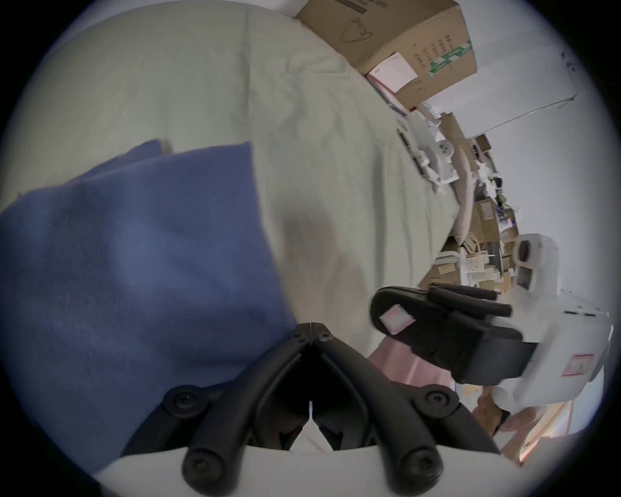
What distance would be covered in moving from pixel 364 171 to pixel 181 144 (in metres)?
0.201

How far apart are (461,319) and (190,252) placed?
15.5cm

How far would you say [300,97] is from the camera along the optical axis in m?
0.183

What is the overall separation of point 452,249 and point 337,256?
3.531 ft

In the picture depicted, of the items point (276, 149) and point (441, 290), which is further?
point (276, 149)

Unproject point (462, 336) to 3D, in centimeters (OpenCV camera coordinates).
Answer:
(8.1, 4.7, 6.9)

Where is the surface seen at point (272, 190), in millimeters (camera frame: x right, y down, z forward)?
(-29, -45, 134)

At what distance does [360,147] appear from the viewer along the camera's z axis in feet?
0.748

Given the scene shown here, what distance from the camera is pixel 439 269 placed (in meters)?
0.928

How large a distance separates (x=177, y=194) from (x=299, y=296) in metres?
0.105

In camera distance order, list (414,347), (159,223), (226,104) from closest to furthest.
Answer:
(159,223)
(414,347)
(226,104)

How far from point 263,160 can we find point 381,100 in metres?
0.512

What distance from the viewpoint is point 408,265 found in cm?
23.1

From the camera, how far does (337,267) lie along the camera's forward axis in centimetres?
15.5

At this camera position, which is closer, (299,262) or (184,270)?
(184,270)

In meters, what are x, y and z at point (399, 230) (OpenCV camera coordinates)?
(0.121, -0.026, 0.233)

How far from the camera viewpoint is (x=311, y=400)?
0.083 metres

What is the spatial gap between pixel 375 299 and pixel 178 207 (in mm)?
147

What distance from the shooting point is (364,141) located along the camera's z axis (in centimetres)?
24.1

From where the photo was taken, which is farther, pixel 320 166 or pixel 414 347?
pixel 320 166

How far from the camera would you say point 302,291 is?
0.132 m

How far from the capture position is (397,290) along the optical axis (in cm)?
12.5

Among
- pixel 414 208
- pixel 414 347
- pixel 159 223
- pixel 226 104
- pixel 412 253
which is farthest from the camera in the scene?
pixel 414 208
